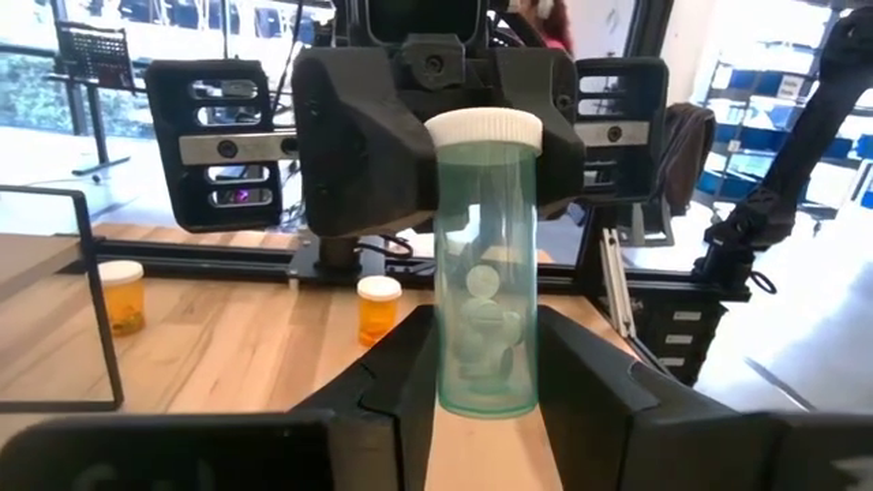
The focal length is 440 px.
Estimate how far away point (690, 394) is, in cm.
6.3
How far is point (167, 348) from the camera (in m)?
0.433
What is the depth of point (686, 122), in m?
2.164
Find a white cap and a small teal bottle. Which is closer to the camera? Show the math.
White cap: at (379, 288), depth ~ 47.0 cm
Small teal bottle: at (486, 137), depth ~ 9.3 cm
Depths: 9.3 < 47.0
Closer to the camera: small teal bottle
